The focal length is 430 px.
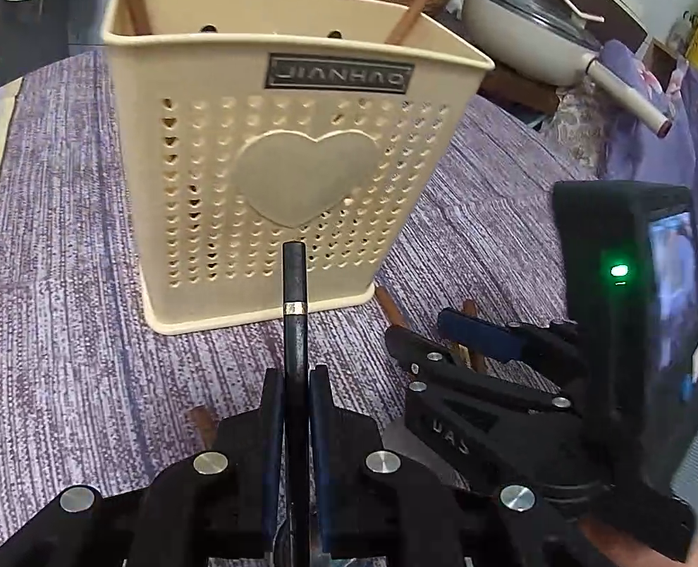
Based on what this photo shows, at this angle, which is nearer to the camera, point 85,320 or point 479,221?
point 85,320

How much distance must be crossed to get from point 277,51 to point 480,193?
11.34 inches

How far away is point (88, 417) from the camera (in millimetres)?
167

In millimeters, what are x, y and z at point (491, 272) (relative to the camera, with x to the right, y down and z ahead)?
(104, -7, 304)

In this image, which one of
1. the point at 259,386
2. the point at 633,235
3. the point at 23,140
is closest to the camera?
the point at 633,235

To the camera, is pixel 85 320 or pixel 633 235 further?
pixel 85 320

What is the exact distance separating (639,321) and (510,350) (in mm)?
117

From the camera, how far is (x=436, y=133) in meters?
0.166

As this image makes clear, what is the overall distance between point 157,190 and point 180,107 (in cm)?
3.5

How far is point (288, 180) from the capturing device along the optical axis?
0.157m

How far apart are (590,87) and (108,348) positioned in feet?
2.758

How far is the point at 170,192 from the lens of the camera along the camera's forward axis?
14.2cm

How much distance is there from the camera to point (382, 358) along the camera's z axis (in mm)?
235

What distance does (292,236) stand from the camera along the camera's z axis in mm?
187

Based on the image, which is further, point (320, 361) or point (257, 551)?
point (320, 361)

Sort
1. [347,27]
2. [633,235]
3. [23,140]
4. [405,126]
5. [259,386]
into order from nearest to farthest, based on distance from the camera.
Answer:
[633,235] < [405,126] < [347,27] < [259,386] < [23,140]

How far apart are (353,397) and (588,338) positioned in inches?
5.24

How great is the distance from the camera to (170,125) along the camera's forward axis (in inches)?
4.72

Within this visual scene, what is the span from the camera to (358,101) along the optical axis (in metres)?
0.140

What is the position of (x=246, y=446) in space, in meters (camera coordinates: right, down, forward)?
(-0.021, 0.034, 0.084)

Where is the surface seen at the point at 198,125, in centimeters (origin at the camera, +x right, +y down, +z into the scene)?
(-4.7, -5.0, 12.4)

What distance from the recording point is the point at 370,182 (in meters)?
0.178
